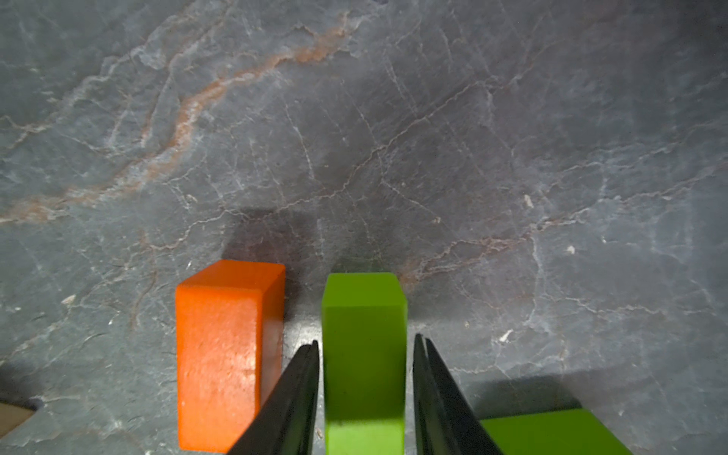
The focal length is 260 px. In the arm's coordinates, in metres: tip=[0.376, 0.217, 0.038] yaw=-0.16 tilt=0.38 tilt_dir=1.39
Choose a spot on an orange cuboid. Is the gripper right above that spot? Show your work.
Orange cuboid: pixel (220, 346)
Where the gripper would land: (372, 368)
Gap right in the picture ≈ -0.053 m
Gap up in the picture ≈ 0.011 m
Picture right, in the arm's axes = (cos(yaw), sin(yaw)) = (cos(-0.16), sin(-0.16)) = (0.987, -0.159)
Picture up, in the arm's axes = (-sin(yaw), cos(yaw)) = (0.159, 0.987)
Move = gap right × picture right + gap up × picture up = -0.053 × (0.987, -0.159) + 0.011 × (0.159, 0.987) = (-0.051, 0.019) m
Target = tip + move = (0.376, 0.217) + (-0.051, 0.019) = (0.325, 0.236) m
Length of the move = √((-0.051)² + 0.019²) = 0.054 m
Lined up (within 0.02 m)? 0.054 ≥ 0.02, so no
